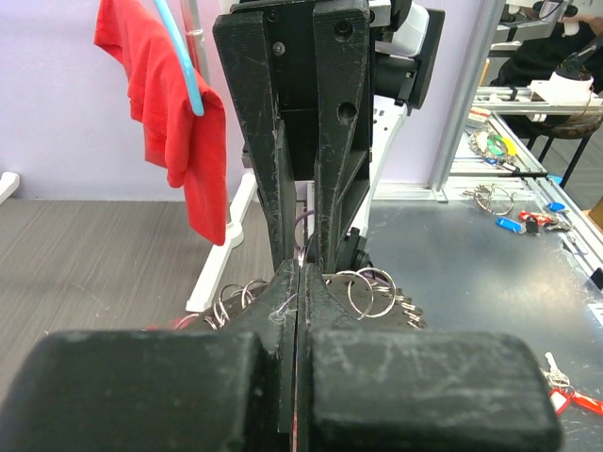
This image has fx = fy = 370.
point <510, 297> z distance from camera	24.2 inches.
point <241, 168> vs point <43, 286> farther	Point <241, 168>.
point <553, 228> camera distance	29.1 inches.
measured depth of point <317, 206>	6.5 inches.
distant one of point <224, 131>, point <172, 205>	Point <172, 205>.
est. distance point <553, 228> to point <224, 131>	26.9 inches.
